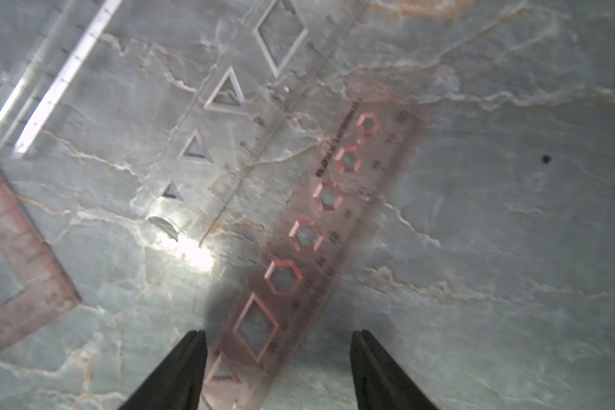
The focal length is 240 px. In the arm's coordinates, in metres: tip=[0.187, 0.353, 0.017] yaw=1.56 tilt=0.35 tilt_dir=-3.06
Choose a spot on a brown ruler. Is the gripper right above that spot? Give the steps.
Brown ruler: at (347, 224)
Where the gripper would land: (276, 338)
Gap right in the picture ≈ 0.028 m
Gap up in the picture ≈ 0.045 m
Picture right, in the arm's axes = (cos(yaw), sin(yaw)) = (cos(1.56), sin(1.56)) = (0.011, 1.000)
Picture up, in the arm's axes = (-sin(yaw), cos(yaw)) = (-1.000, 0.011)
Move = gap right × picture right + gap up × picture up = 0.028 × (0.011, 1.000) + 0.045 × (-1.000, 0.011) = (-0.045, 0.028) m
New position = tip + move = (0.187, 0.353) + (-0.045, 0.028) = (0.142, 0.381) m
Length of the move = √((-0.045)² + 0.028²) = 0.053 m
Lined up (within 0.02 m)? 0.053 ≥ 0.02, so no
